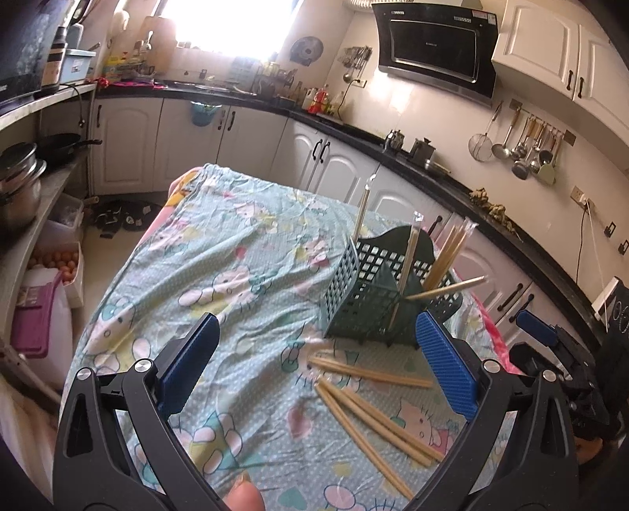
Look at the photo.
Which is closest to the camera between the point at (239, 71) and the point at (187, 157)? point at (187, 157)
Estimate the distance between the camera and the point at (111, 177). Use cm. 99.1
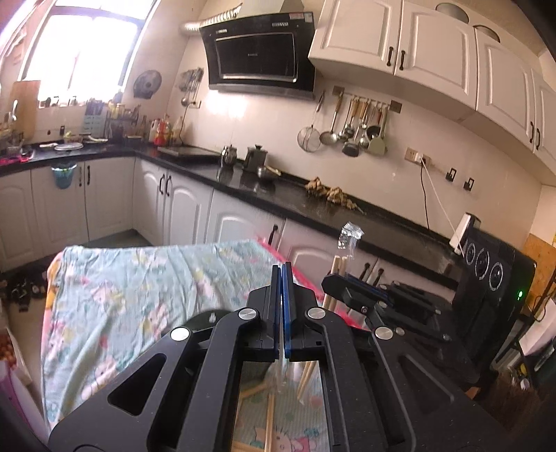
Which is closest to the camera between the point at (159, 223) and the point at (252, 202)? point at (252, 202)
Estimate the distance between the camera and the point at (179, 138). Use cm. 164.8
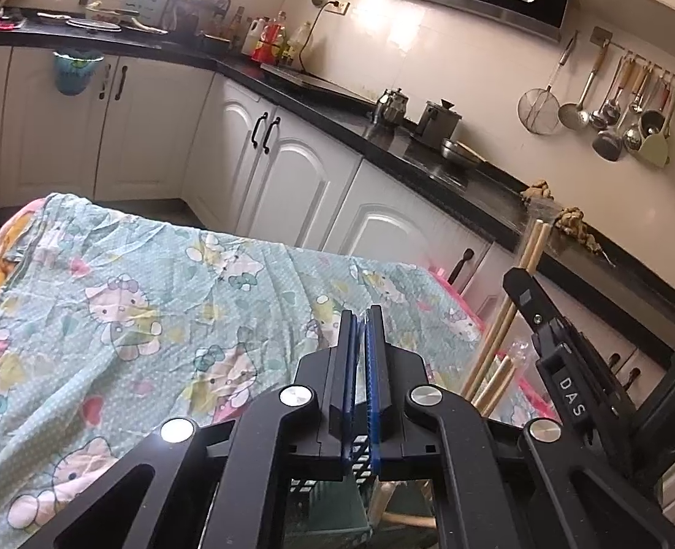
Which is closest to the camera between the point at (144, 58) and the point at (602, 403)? point at (602, 403)
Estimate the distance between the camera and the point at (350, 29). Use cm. 149.8
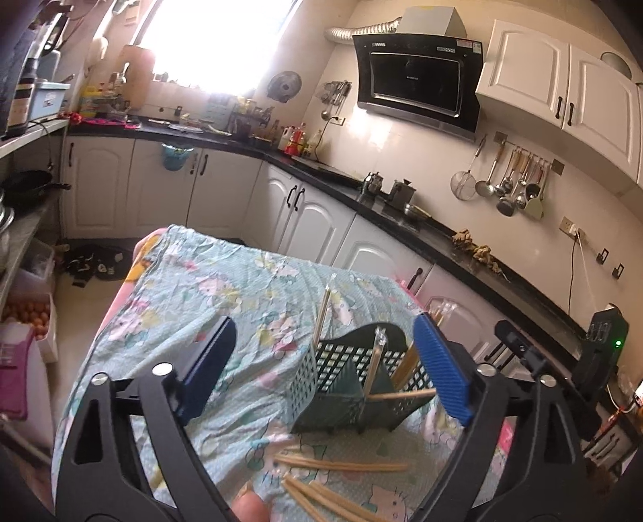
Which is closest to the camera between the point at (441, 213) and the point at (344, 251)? point at (344, 251)
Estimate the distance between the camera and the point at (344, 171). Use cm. 173.7
